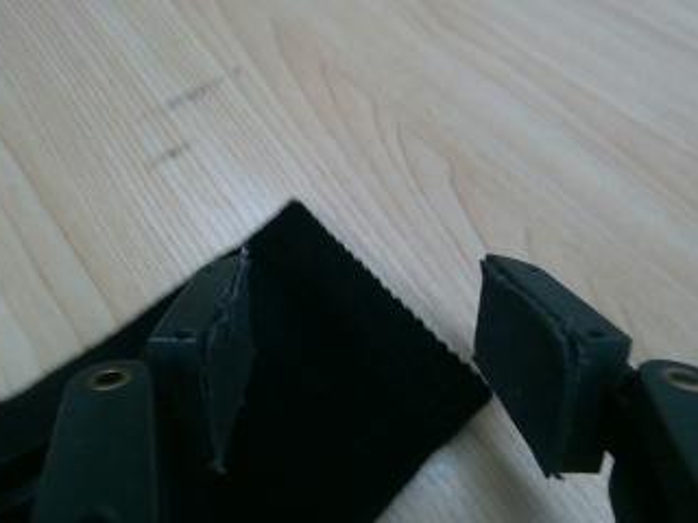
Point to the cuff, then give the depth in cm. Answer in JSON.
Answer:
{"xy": [345, 327], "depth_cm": 9.8}

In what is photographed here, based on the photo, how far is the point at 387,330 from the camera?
9.8 centimetres

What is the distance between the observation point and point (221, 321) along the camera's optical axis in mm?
75

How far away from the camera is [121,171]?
14.9 cm

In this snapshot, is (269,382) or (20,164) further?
(20,164)

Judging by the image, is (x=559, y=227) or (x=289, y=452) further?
(x=559, y=227)

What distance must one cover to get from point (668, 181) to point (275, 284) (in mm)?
119

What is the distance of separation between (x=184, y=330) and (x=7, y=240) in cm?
10.6

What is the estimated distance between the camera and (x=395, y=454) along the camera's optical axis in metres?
0.088

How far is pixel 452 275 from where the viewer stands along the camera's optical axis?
130 millimetres

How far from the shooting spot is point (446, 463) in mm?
100

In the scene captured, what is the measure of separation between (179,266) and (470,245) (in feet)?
0.268

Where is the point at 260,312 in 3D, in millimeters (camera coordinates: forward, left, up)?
(104, 20, -11)

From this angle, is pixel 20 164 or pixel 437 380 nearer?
pixel 437 380

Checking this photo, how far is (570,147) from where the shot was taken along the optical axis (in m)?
0.150

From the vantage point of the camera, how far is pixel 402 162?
0.149 meters

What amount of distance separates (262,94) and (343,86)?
28 mm

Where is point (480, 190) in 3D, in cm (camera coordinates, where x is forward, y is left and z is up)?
(14.3, -3.9, 2.1)
